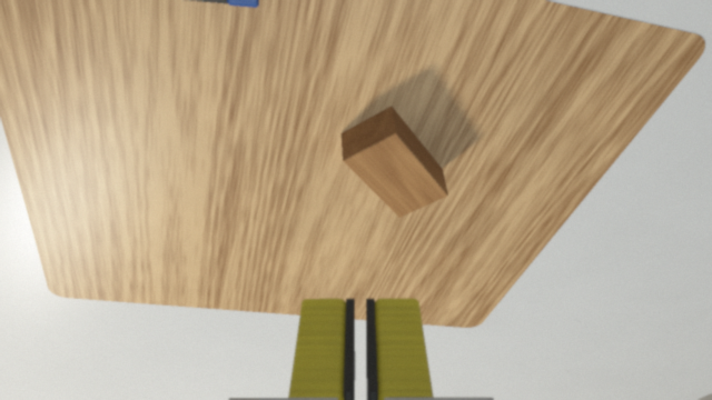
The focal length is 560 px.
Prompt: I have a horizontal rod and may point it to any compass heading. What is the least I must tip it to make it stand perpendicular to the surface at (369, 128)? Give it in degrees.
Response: 0

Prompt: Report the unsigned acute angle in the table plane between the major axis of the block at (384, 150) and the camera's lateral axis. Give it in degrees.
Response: 56

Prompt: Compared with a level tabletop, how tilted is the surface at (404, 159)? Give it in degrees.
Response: 0

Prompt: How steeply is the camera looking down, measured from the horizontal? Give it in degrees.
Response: 41

